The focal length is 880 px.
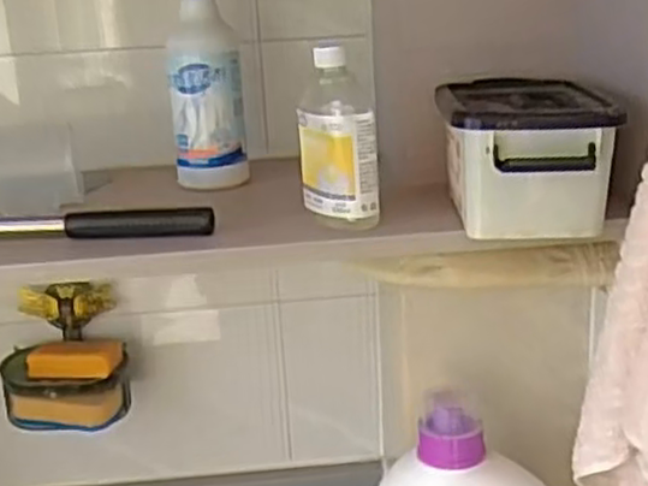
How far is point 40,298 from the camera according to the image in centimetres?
96.1

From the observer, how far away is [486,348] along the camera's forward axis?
0.877 metres

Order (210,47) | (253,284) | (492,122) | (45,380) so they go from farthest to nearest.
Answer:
(253,284)
(45,380)
(210,47)
(492,122)

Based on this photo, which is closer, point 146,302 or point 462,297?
point 462,297

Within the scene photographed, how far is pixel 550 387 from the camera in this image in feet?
2.902

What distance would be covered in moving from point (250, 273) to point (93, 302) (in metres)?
0.179

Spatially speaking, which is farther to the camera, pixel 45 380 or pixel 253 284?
pixel 253 284

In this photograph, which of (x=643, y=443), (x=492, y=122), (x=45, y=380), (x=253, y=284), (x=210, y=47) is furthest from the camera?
(x=253, y=284)

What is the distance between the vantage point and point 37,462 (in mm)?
1044

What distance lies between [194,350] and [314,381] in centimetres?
14.8

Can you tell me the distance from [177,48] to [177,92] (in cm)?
3.9

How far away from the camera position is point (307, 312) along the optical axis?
1024 mm

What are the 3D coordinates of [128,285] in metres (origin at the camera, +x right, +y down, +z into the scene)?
(-0.229, 0.050, 1.029)

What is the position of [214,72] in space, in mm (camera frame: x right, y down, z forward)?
(-100, -156, 805)

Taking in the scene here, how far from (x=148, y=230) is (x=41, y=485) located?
507mm

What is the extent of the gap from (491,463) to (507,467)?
0.017m

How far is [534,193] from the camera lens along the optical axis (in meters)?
0.616

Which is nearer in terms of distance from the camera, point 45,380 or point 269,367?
point 45,380

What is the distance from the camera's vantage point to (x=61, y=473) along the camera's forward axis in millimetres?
1059

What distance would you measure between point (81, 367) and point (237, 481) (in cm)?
30.1

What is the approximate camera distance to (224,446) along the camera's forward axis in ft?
3.557

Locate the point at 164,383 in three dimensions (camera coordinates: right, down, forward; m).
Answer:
(-0.193, 0.169, 1.061)

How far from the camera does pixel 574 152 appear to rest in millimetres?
605
